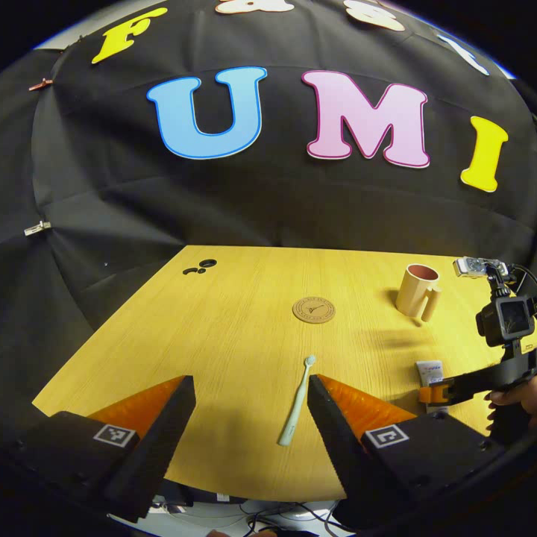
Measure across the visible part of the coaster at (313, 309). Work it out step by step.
True size ~ 9.2 cm
Opposite edges: (291, 310), (335, 310)
Size in pixels = 335 - 291 = 44 px
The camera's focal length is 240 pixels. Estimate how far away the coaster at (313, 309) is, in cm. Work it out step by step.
Distance from the camera = focal length * true size / size in pixels = 240 * 9.2 / 44 = 50.2 cm
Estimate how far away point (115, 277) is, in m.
0.728
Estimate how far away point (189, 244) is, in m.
0.799
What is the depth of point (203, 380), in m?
0.330
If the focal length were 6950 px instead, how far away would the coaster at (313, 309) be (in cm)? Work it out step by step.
Distance from the camera = focal length * true size / size in pixels = 6950 * 9.2 / 44 = 1453.2 cm
